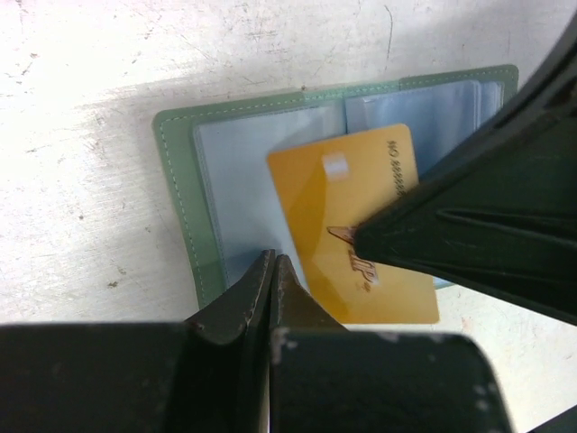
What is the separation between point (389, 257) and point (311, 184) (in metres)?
0.04

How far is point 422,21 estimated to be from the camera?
152 millimetres

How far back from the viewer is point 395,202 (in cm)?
12.7

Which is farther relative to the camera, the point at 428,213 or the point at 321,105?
the point at 321,105

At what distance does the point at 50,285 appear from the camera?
12.9 cm

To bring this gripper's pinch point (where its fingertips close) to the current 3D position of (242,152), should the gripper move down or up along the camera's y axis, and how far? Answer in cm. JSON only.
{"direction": "up", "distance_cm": 4.4}

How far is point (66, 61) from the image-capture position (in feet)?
0.37

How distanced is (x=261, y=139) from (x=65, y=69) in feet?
0.23

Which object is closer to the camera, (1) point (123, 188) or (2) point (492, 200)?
(2) point (492, 200)

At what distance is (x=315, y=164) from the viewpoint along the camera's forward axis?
0.14 m

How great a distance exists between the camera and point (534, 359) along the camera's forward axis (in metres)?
0.25

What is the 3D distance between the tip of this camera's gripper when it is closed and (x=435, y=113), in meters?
0.09

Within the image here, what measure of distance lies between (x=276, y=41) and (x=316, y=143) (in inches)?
1.65

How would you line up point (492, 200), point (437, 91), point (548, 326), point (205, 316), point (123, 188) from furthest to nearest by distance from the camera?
point (548, 326)
point (437, 91)
point (123, 188)
point (492, 200)
point (205, 316)

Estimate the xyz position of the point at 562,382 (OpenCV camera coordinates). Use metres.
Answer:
(0.212, 0.125, 0.270)

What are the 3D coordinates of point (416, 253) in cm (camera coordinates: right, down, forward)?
(4.7, 1.2, 12.6)

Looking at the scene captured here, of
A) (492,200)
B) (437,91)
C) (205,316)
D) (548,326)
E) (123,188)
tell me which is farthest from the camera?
(548,326)

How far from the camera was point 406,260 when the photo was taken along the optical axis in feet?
0.42

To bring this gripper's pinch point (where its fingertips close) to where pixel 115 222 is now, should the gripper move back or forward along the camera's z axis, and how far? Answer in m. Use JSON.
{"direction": "back", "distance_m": 0.018}

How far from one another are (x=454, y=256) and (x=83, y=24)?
14.4 centimetres

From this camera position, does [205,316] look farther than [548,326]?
No

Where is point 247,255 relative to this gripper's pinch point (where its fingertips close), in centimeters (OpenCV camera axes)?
(-1.2, -0.2, 0.2)

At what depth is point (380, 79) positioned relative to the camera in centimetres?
15.3

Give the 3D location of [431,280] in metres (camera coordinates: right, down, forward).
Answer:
(0.056, 0.024, 0.138)

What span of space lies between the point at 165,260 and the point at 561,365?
0.30 metres

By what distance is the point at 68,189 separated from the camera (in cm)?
12.3

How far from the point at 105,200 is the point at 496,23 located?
189 mm
